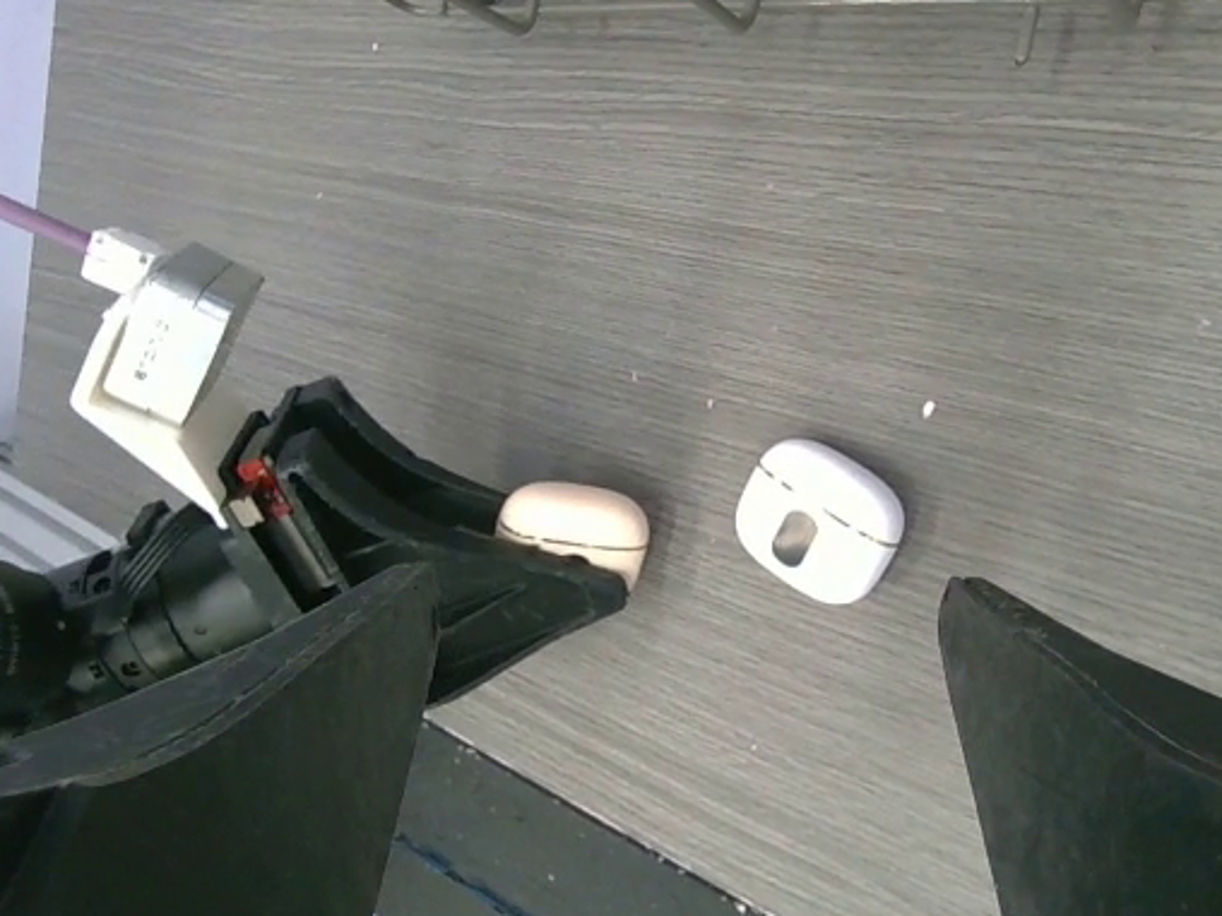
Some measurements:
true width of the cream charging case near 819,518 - 5.2 centimeters
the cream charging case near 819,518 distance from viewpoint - 29.4 centimeters
